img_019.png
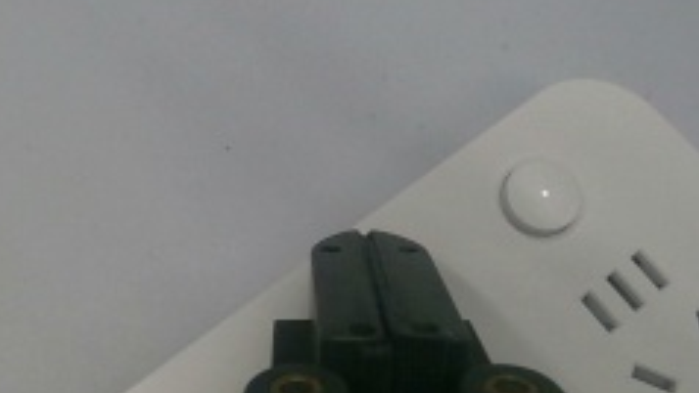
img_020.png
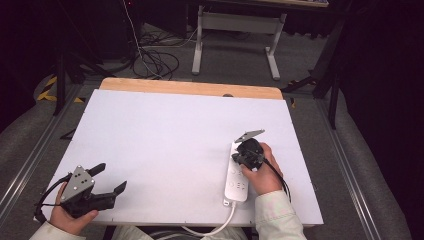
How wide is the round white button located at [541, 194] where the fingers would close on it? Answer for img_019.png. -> 15 millimeters
